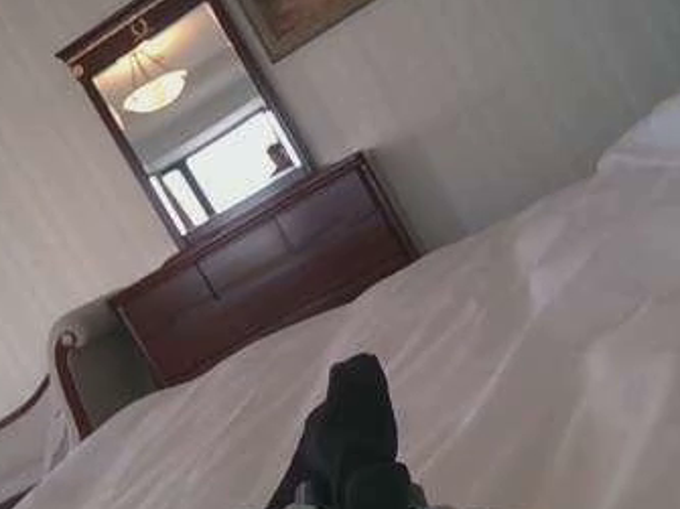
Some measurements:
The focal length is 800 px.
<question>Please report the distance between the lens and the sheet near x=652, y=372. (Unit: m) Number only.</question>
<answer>0.46</answer>
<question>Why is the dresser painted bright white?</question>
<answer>It isn't white; it's dark reddish-brown wood.</answer>
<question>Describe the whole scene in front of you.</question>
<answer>You are looking at a tilted view of a bedroom, with pale bedding filling the lower part and a dark gripper at the bottom edge. Behind it, a dark wooden dresser with a mirror stands against a light wall, beside an upholstered seat. The mirror reflects a hanging lamp, a bright window and part of a person.</answer>
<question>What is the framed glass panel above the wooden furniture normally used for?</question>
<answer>It is a mirror, normally used for looking at your reflection.</answer>
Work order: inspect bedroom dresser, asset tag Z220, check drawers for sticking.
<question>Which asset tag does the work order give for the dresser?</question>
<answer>Z220</answer>
